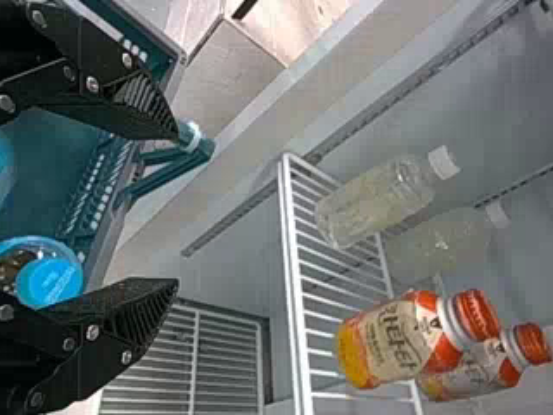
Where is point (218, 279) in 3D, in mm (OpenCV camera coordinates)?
(-108, 135, 718)

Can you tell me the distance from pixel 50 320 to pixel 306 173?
368 mm

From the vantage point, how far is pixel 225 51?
3.743 feet

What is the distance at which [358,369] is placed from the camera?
0.309m

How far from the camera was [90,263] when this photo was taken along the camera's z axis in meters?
0.316

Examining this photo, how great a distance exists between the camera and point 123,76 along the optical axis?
14.7 cm

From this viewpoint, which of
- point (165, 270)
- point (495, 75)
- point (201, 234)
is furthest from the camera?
point (165, 270)

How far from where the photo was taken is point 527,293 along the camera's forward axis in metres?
0.501

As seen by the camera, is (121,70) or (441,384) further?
(441,384)

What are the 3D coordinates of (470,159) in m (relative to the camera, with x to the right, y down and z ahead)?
(0.257, -0.063, 0.477)

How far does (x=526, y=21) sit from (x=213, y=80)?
1.025m

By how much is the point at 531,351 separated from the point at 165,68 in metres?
0.447

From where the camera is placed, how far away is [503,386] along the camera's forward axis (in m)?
0.345

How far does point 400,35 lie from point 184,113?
1.101 metres

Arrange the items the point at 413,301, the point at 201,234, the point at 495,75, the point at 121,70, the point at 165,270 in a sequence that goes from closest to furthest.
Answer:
the point at 121,70 → the point at 413,301 → the point at 495,75 → the point at 201,234 → the point at 165,270

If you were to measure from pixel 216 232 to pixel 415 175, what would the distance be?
33.0cm

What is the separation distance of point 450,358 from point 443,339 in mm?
16

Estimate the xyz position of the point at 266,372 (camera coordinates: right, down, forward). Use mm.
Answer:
(-20, 373, 852)

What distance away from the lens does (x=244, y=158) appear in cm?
45.6

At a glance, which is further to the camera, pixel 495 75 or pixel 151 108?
pixel 495 75

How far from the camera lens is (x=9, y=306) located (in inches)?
4.11

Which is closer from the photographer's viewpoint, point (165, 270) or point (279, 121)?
point (279, 121)

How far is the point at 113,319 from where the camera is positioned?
0.457ft
